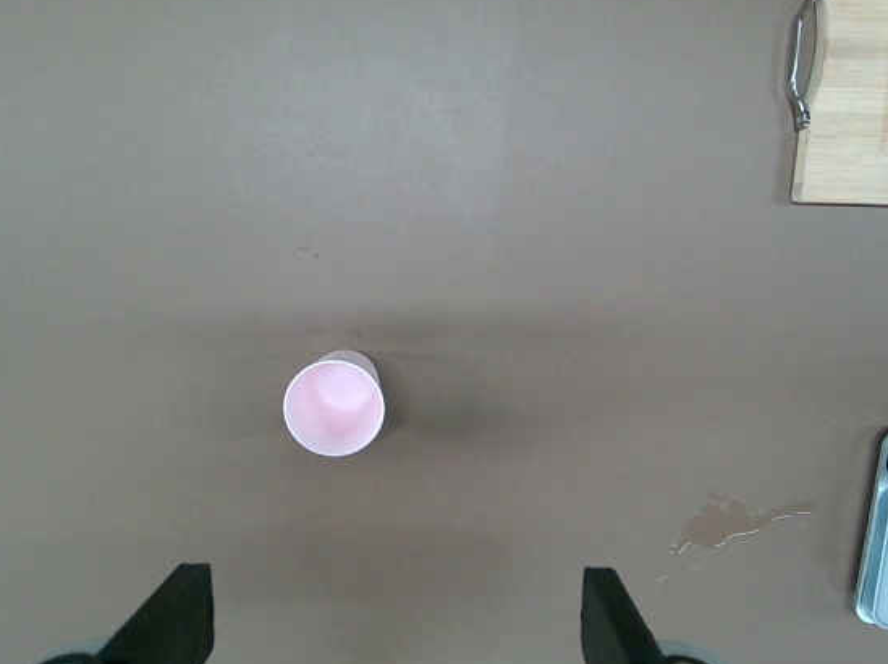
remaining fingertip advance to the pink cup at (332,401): 38.6 centimetres
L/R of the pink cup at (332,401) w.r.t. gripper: Left
